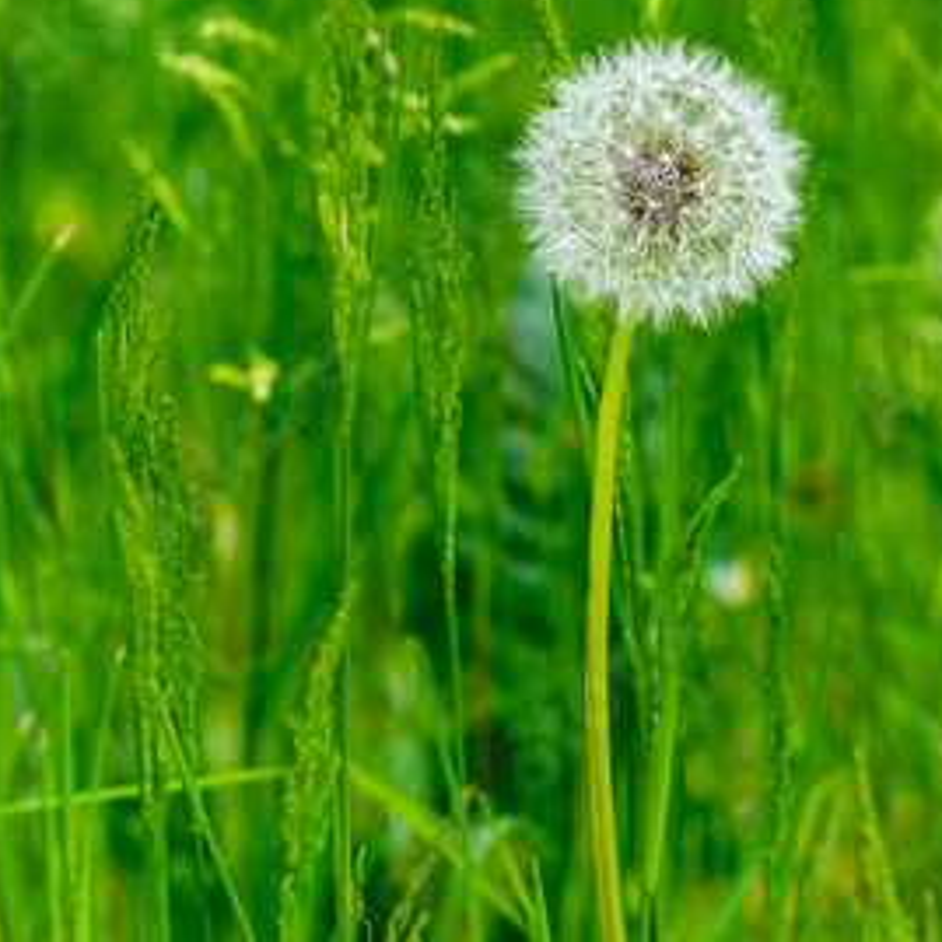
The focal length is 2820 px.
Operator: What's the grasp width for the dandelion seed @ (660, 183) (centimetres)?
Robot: 4 centimeters
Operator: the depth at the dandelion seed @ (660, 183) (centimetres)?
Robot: 44 centimeters
